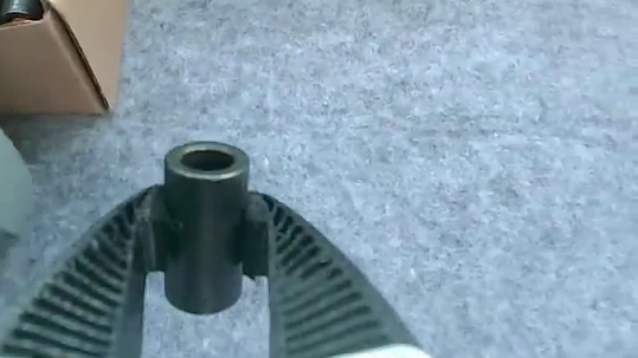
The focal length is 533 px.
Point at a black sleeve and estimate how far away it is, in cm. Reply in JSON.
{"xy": [206, 220], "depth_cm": 11.5}
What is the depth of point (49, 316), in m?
0.085
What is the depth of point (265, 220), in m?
0.115
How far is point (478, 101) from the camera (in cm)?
20.6
